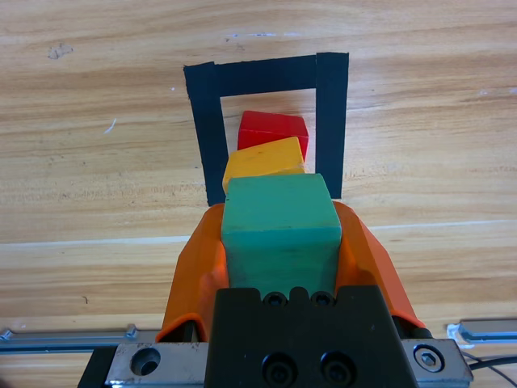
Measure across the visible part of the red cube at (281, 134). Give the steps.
Physical size ≈ 3.9 cm
Edges: (239, 128), (307, 139)
Size in pixels = √((307 − 239)² + (139 − 128)²) = 69 px
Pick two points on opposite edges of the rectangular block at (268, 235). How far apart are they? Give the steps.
Physical size ≈ 4.0 cm
Edges: (222, 238), (340, 232)
Size in pixels = √((340 − 222)² + (238 − 232)²) = 118 px
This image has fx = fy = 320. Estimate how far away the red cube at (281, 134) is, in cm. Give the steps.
Depth = focal length × physical size / size in pixels = 320 × 3.9 / 69 = 18.1 cm
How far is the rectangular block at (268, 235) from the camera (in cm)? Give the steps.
Depth = focal length × physical size / size in pixels = 320 × 4.0 / 118 = 10.8 cm
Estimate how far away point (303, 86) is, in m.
0.203
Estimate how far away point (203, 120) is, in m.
0.216
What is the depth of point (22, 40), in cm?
19.5
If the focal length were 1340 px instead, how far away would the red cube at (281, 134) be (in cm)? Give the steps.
Depth = focal length × physical size / size in pixels = 1340 × 3.9 / 69 = 75.7 cm
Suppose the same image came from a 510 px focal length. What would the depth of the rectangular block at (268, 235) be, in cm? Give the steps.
Depth = focal length × physical size / size in pixels = 510 × 4.0 / 118 = 17.3 cm
